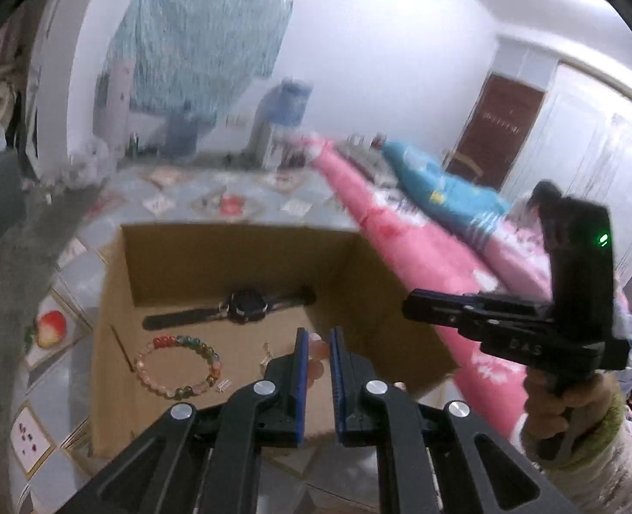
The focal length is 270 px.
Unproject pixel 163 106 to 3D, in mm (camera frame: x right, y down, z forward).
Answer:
(-1134, -1147, 1524)

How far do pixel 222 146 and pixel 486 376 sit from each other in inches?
87.19

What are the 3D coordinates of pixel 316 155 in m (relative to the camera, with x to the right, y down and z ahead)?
(0.003, -0.345, 0.861)

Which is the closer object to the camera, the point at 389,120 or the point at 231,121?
the point at 231,121

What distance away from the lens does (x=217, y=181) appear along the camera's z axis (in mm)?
580

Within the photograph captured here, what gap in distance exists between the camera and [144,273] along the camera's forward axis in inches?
10.12

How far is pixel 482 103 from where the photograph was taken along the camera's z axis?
7.273 feet

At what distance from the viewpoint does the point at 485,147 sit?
2.305 m

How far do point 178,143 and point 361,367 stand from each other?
2132mm

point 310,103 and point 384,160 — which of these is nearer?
point 384,160

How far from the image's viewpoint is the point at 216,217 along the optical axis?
0.463 meters

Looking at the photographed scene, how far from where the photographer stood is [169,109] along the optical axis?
1566 mm

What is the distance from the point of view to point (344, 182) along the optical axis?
729mm

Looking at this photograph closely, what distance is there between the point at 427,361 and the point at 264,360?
0.588 ft

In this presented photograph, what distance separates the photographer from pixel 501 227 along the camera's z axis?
729 millimetres

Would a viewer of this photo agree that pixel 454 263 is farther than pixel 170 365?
Yes

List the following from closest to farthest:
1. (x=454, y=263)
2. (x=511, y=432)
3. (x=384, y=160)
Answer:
(x=511, y=432) → (x=454, y=263) → (x=384, y=160)

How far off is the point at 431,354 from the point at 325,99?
2.195m

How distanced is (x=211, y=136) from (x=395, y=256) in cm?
191.8

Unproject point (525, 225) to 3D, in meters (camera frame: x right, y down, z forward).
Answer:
(1.007, -0.171, 0.987)

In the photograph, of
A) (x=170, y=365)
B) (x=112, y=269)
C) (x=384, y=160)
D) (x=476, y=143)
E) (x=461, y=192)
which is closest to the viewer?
(x=112, y=269)

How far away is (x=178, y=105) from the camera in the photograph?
1.576m

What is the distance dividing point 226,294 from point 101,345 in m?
0.207
